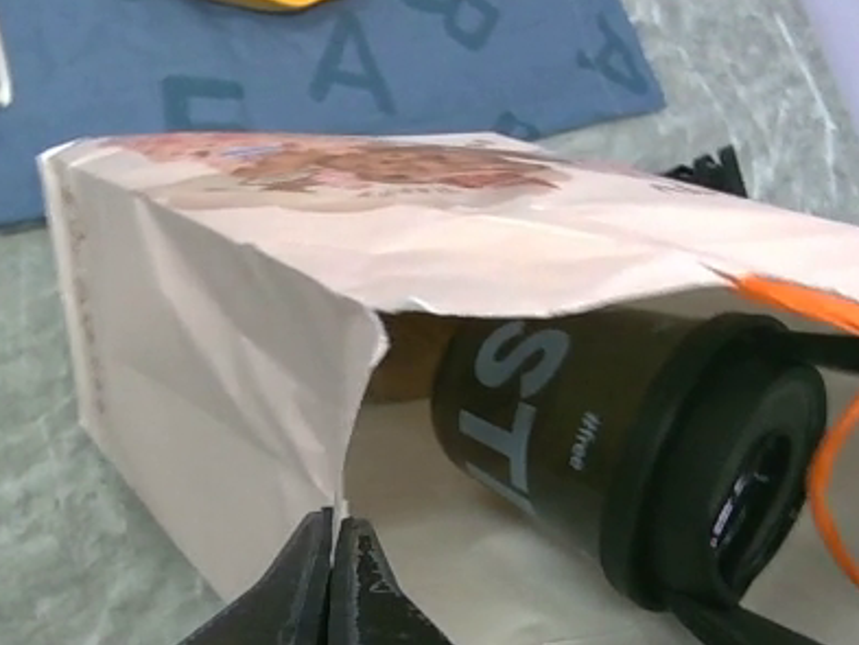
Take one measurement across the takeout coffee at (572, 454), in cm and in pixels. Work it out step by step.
Actual size ~ 10.7 cm
Edge pixels: (445, 449), (807, 465)
Apparent size = sqrt((807 - 445)**2 + (465 - 449)**2) = 362 px
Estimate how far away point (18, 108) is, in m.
0.373
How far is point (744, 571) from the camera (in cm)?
24.0
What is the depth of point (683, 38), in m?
0.604
